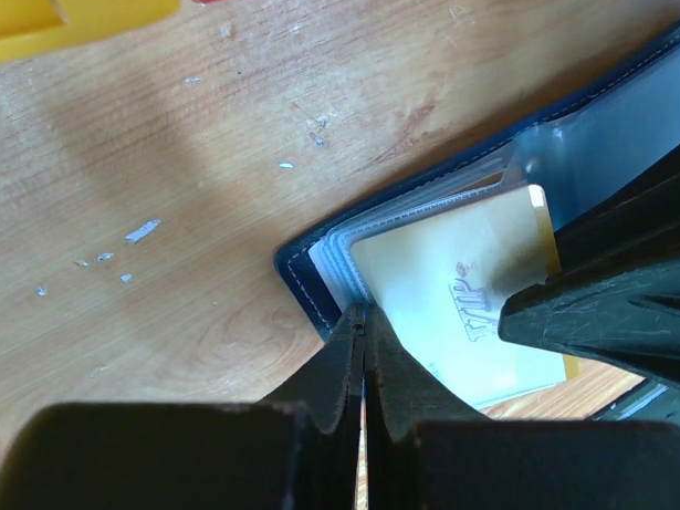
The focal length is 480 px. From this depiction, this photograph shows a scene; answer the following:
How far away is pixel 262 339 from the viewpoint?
0.478 ft

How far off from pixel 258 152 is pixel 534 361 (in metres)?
0.10

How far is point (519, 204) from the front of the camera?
0.12m

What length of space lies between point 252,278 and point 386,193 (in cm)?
4.4

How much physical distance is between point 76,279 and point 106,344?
0.02 metres

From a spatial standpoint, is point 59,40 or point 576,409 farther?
point 576,409

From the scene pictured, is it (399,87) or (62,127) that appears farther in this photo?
(399,87)

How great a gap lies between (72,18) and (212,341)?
85 mm

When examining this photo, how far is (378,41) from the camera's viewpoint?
0.12 meters

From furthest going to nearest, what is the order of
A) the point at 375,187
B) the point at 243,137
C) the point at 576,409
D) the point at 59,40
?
the point at 576,409 > the point at 375,187 > the point at 243,137 > the point at 59,40

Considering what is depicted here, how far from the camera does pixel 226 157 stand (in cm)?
11.6

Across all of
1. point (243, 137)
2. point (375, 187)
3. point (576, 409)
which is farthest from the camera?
point (576, 409)

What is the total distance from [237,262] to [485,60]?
0.09 meters

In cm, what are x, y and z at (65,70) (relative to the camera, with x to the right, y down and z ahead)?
(-5.4, -3.6, 9.7)

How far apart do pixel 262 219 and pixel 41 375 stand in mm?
69

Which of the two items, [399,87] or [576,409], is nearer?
[399,87]

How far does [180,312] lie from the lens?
131 millimetres

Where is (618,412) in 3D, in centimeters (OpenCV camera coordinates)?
(15.9, 8.9, 26.1)

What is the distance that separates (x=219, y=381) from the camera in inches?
5.80

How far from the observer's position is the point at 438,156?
5.44 inches

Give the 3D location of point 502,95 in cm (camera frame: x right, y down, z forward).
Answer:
(4.7, -4.6, 13.6)

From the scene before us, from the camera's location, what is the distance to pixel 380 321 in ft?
0.42

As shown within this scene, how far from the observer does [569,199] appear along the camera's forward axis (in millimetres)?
146
